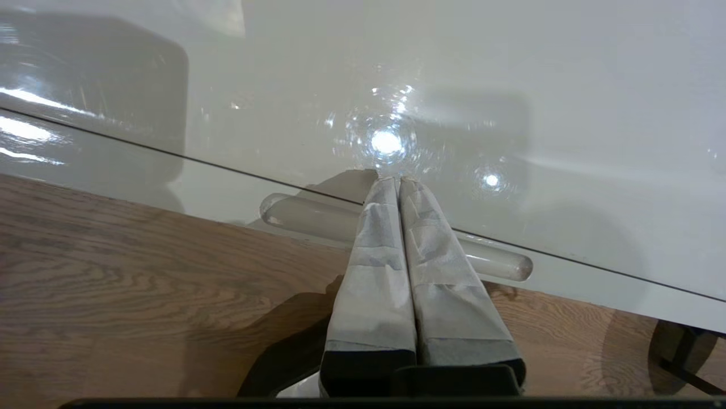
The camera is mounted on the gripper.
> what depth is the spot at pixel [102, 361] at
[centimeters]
About 70.0 centimeters
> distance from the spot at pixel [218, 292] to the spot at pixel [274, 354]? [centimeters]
About 16.7 centimeters
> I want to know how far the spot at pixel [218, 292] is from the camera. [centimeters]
About 73.4 centimeters
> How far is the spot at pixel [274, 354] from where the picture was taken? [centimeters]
About 72.9 centimeters
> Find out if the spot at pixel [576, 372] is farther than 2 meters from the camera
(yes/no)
No
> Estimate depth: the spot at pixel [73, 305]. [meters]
About 0.670 meters
